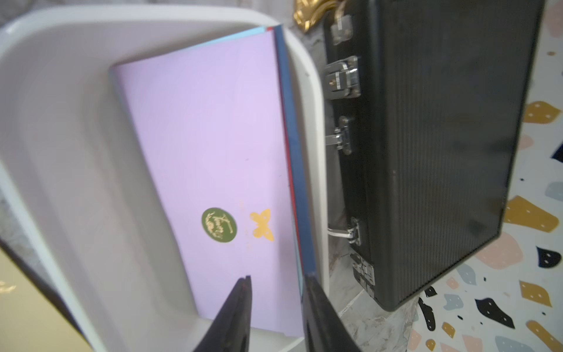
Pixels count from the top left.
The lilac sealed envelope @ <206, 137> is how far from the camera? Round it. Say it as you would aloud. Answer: Thirteen centimetres.
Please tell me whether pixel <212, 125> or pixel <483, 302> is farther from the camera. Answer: Pixel <483, 302>.
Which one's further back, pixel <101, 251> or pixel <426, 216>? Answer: Pixel <426, 216>.
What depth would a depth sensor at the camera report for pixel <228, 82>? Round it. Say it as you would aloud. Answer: Eleven centimetres.
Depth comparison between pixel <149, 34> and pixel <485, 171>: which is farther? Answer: Pixel <485, 171>.
